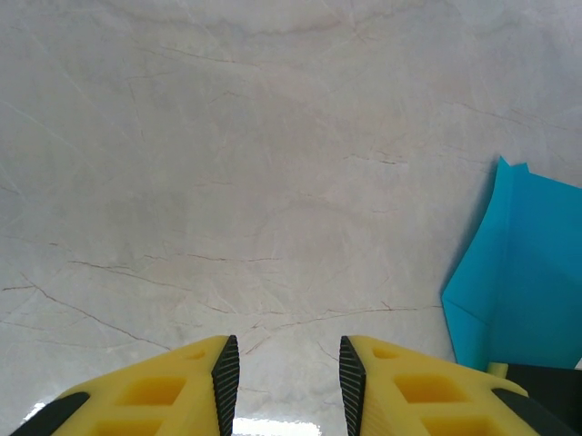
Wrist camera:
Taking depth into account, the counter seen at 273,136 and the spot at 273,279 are 68 mm apart.
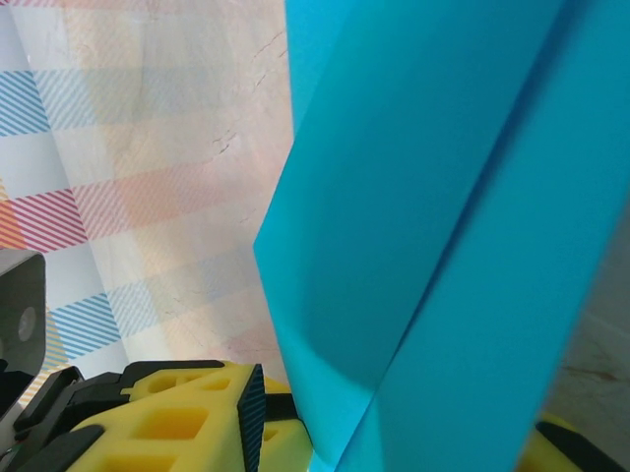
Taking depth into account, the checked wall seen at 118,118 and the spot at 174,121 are 96 mm apart.
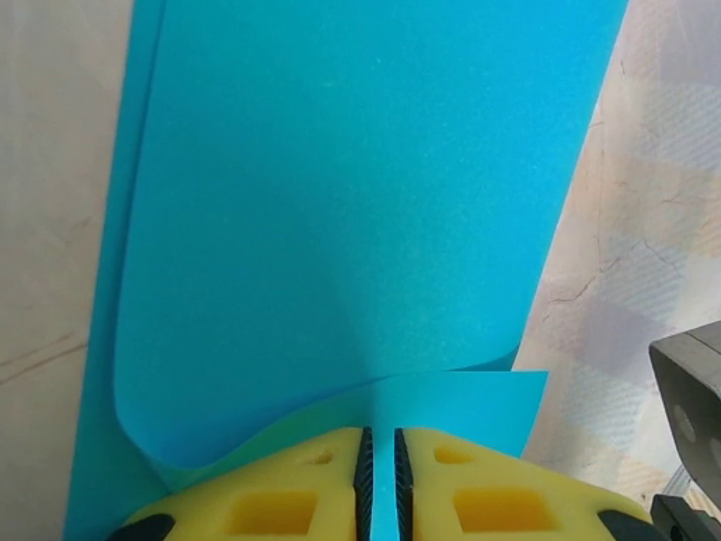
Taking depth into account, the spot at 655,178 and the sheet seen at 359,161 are 140 mm apart.
